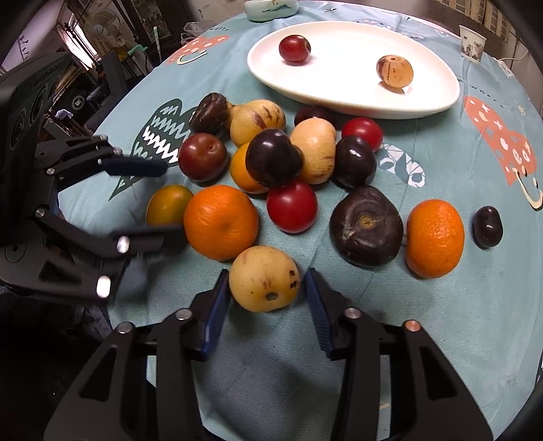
Does pixel (252,231) lie farther from the camera than pixel (258,163)?
1: Yes
2: No
1
At what distance from the camera does pixel (320,88) appear?
1: 1.8 in
2: 3.6 in
3: 6.9 in
4: 13.4 in
3
I wonder if pixel (324,309) is further away from the camera than pixel (107,152).
1: No
2: Yes
1
How far is pixel (361,289) from where the picture was taken?
1: 2.7 in
2: 4.4 in
2
Would you say pixel (342,92) sits under 12 in away from the camera?
1: No
2: Yes
2
